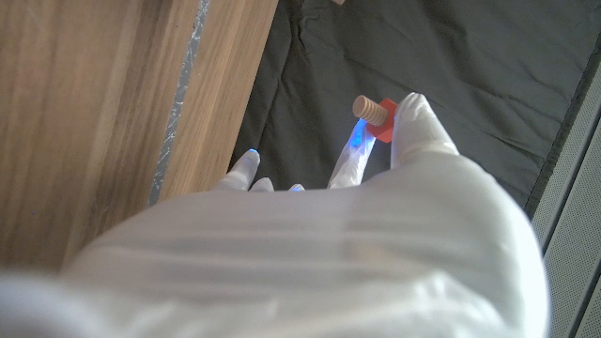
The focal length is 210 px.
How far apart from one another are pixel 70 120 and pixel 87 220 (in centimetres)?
7.6

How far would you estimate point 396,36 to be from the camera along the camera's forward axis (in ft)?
1.665

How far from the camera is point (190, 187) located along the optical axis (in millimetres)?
325

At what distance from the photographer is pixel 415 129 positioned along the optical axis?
0.095 m

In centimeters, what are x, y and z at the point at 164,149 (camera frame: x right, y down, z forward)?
(-15.5, -2.7, 23.2)

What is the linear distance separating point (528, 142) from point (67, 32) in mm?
864

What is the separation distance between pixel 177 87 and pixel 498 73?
28.73 inches

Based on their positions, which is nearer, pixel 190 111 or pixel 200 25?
pixel 200 25

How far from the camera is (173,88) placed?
21.2 centimetres

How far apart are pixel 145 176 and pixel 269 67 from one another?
36.4 cm

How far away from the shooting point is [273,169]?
0.503m

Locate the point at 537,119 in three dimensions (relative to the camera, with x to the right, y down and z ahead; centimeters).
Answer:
(62.9, -14.1, 56.3)

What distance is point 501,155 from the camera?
562 millimetres

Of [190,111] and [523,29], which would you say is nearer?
[190,111]

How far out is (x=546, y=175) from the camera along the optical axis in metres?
0.578

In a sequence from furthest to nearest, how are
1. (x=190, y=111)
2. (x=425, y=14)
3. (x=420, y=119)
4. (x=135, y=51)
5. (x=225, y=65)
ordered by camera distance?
(x=425, y=14)
(x=225, y=65)
(x=190, y=111)
(x=135, y=51)
(x=420, y=119)

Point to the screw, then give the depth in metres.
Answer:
(374,115), 0.127 metres

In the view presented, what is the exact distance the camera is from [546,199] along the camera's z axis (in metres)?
0.580
